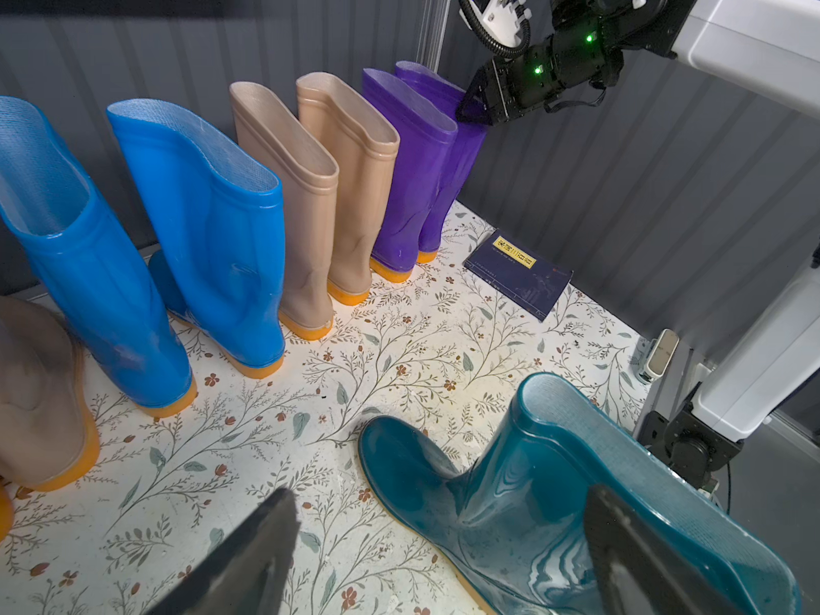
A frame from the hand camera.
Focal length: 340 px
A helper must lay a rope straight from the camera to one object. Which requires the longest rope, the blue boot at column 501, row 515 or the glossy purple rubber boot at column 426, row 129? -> the glossy purple rubber boot
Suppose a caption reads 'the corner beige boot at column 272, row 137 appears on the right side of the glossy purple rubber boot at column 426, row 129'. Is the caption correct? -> no
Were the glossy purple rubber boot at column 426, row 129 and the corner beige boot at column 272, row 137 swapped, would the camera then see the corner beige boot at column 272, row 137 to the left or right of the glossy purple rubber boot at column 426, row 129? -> right
